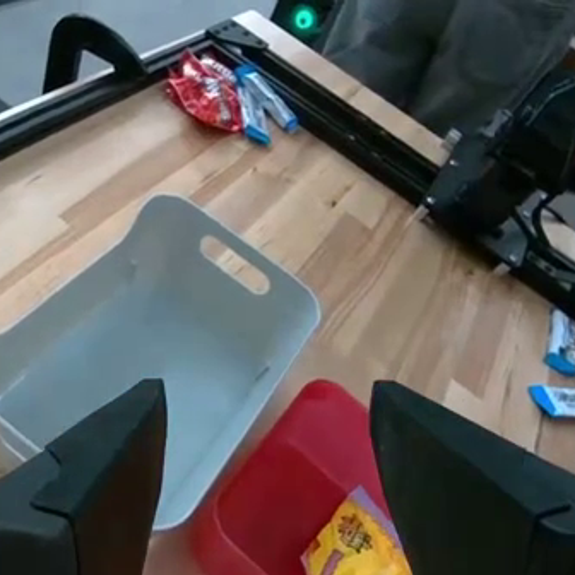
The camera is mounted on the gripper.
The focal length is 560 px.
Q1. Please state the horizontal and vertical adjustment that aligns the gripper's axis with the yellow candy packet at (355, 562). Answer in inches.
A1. 2.7 to the right, then 8.0 down

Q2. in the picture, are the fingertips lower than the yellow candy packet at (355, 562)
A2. no

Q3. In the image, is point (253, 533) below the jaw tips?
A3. yes

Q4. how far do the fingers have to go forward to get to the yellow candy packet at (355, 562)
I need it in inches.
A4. 6.6

